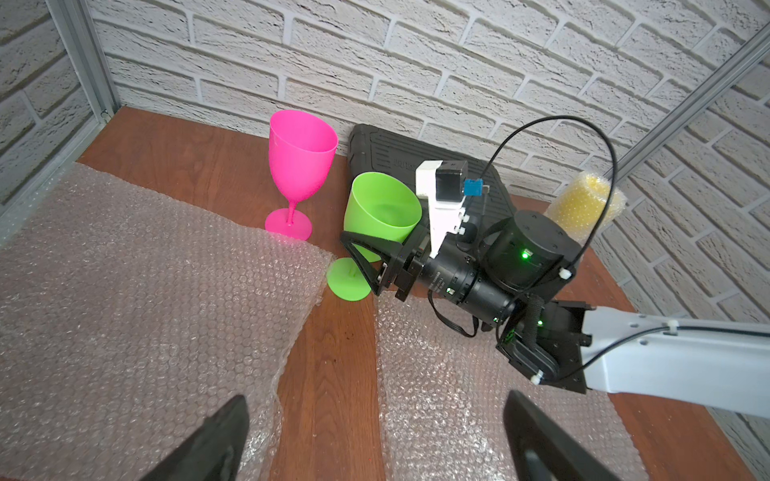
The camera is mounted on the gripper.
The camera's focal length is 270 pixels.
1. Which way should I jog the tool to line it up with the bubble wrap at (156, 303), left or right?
Left.
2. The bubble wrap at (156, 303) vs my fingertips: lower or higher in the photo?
Higher.
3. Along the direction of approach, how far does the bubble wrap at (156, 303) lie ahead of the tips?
18.2 cm.
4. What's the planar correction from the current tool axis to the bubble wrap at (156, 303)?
25.2 cm to the left; 10.3 cm down.
